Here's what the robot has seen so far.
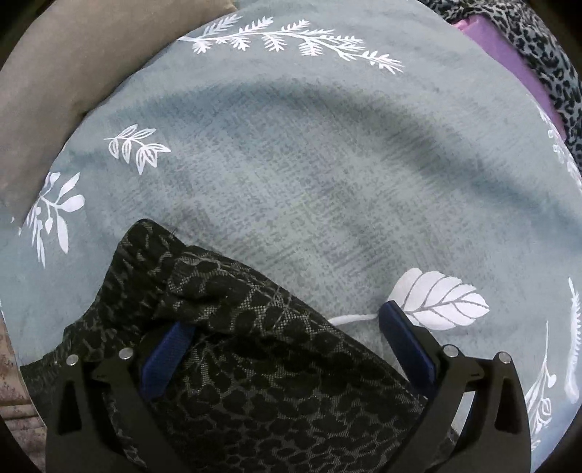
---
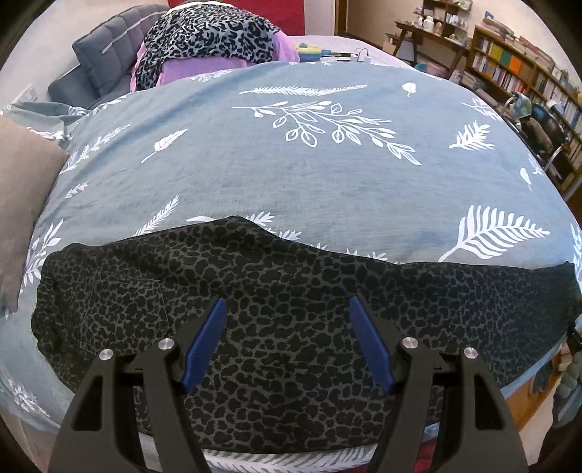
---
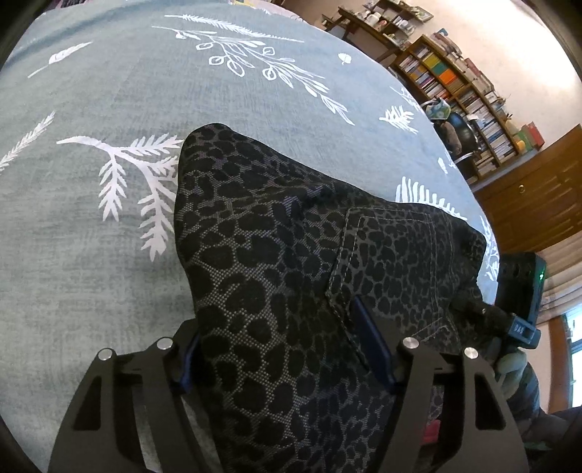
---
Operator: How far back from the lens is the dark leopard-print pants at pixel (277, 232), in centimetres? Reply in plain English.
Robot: Somewhere near 9.4 cm.
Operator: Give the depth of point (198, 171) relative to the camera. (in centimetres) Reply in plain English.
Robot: Around 10.7 cm.
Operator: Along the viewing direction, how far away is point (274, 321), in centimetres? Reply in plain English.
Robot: It's 7.5 cm away.
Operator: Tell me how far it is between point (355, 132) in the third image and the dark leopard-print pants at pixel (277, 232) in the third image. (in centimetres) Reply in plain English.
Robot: Best guess: 26.7 cm.
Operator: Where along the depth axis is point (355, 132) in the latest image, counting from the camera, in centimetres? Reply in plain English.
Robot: Approximately 28.7 cm.
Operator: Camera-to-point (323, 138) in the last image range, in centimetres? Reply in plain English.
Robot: Close to 23.6 cm.
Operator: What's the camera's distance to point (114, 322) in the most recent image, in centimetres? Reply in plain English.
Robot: Approximately 8.2 cm.
